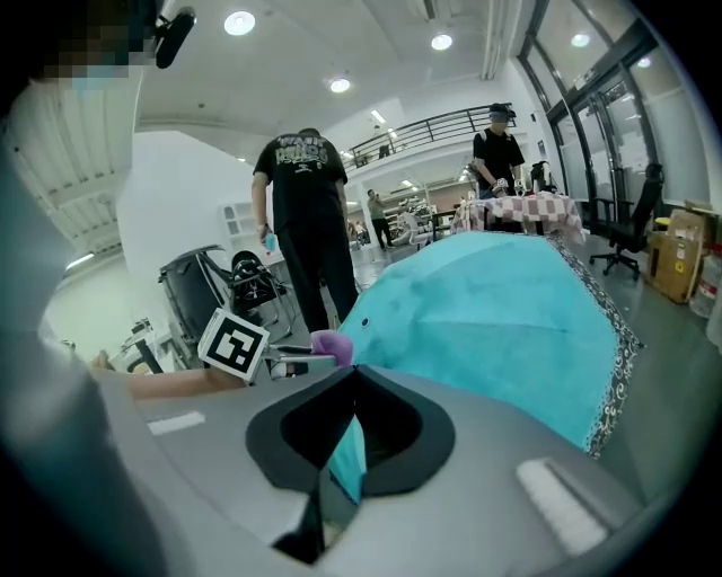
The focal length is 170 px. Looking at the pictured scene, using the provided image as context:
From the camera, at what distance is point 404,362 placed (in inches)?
11.29

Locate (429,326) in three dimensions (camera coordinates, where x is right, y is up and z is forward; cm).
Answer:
(12.9, -8.1, 28.8)

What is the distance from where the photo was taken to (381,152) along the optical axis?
4906mm

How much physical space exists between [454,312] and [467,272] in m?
0.105

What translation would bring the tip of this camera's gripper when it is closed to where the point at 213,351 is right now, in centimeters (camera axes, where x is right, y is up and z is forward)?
(-15.6, -2.6, 4.6)

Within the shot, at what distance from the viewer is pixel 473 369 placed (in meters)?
0.209

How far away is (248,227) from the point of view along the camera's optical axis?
9.863ft

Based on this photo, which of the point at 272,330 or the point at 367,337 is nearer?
the point at 367,337

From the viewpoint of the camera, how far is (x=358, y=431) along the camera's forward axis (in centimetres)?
28.3

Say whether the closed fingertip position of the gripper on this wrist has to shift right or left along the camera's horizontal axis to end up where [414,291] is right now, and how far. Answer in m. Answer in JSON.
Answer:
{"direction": "right", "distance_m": 0.135}

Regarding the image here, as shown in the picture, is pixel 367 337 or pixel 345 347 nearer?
pixel 345 347

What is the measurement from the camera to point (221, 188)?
8.341 feet

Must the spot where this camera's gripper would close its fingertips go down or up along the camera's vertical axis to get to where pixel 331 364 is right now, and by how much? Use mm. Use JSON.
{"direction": "down", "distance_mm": 79}

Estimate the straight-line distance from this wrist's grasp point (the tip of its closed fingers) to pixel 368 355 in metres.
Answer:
0.284

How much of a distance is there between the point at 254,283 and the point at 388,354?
1471mm

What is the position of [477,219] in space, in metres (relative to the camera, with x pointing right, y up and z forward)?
(0.763, 0.395, 0.916)

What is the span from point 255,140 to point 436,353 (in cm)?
896.6

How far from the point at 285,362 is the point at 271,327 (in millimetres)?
1891

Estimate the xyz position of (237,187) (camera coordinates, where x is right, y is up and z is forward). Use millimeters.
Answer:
(-2469, 1939, 2838)

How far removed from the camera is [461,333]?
24.2cm

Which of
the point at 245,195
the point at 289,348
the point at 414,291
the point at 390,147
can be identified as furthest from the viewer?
the point at 390,147

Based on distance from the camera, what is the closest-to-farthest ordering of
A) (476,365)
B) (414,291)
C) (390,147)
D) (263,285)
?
(476,365)
(414,291)
(263,285)
(390,147)

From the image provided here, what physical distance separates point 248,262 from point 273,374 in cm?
137.7

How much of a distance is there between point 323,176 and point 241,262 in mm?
965

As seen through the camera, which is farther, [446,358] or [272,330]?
[272,330]

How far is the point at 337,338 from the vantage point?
0.283 metres

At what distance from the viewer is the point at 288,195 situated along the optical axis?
78.1 centimetres
